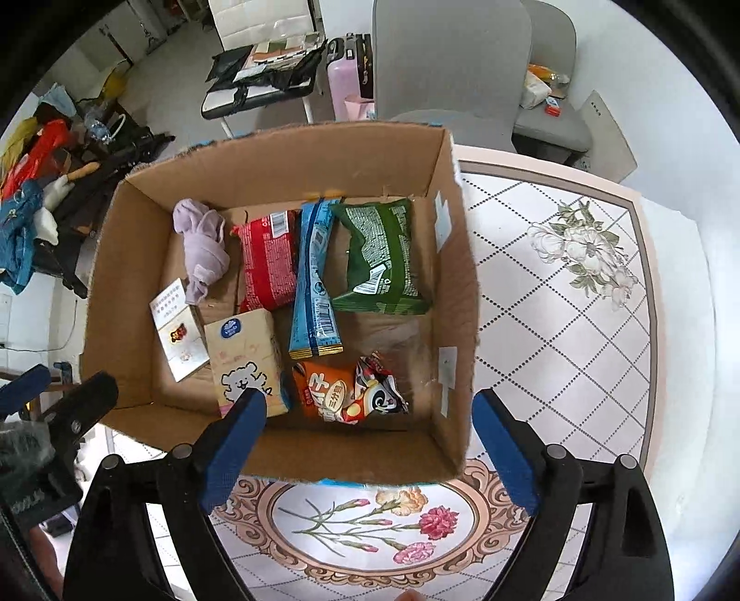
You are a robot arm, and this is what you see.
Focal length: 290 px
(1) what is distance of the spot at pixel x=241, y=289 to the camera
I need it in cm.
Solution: 28.5 cm
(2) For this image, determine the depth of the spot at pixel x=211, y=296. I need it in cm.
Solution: 28.2 cm
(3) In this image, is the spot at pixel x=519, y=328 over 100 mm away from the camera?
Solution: yes
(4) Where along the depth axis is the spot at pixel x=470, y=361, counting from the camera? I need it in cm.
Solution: 16.0 cm
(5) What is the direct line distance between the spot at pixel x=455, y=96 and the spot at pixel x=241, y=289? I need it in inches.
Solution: 28.9 in
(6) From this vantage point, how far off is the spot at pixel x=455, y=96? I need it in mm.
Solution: 578 mm
